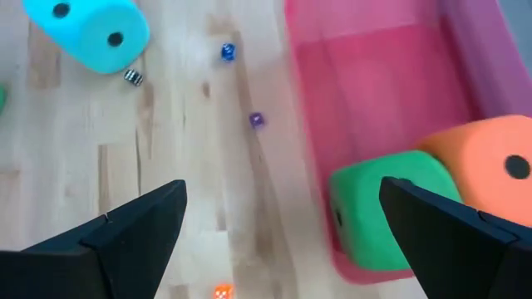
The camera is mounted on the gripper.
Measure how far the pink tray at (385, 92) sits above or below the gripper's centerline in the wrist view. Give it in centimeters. up: 1.0
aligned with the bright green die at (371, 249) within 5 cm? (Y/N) N
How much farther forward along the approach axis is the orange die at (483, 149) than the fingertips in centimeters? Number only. 8.4
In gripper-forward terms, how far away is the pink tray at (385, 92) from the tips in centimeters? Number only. 19.8
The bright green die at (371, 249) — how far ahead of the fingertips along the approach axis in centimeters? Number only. 5.3
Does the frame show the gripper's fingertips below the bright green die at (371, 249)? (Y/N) N
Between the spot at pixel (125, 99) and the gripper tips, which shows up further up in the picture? the spot at pixel (125, 99)
